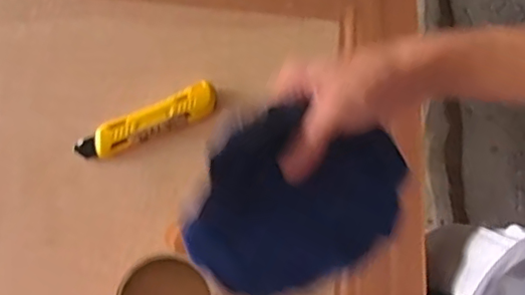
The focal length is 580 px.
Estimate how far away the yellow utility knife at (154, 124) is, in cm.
57.8
